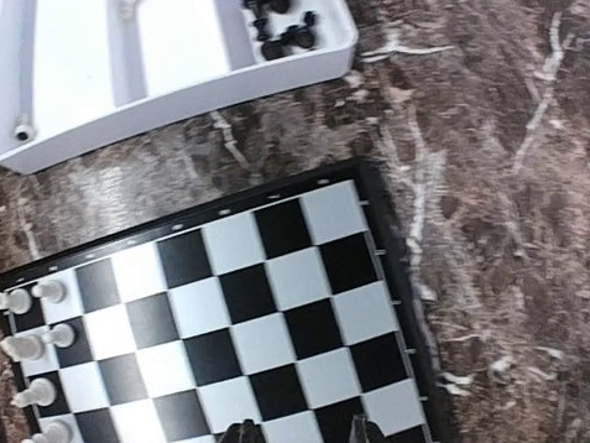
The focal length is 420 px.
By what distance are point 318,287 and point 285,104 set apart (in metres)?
0.127

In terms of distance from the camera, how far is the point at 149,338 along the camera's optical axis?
24.8cm

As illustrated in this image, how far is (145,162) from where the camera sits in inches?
11.15

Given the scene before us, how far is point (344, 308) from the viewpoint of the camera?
9.72 inches

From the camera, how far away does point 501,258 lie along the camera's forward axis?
0.264 meters

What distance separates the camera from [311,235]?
254 mm

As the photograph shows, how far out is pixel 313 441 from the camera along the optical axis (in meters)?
0.235

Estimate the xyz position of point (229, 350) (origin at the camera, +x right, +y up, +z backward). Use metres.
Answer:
(-0.040, -0.078, -0.245)

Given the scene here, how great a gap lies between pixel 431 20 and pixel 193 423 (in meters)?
0.332

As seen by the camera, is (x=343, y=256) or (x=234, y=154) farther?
(x=234, y=154)

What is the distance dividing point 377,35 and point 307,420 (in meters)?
0.269

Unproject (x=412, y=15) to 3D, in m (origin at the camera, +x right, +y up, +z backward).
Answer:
(0.090, 0.159, -0.294)

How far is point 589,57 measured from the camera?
28.4 cm

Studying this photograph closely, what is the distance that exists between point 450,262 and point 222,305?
149 mm

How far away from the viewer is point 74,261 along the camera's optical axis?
0.846 feet

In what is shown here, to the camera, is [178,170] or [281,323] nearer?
[281,323]

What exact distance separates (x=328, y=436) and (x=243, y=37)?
0.277 metres

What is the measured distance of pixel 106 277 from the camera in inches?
10.05

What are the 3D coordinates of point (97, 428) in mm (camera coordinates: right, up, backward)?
(-133, -138, -239)

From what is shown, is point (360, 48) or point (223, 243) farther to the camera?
point (360, 48)

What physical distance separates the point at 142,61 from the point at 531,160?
0.973 ft
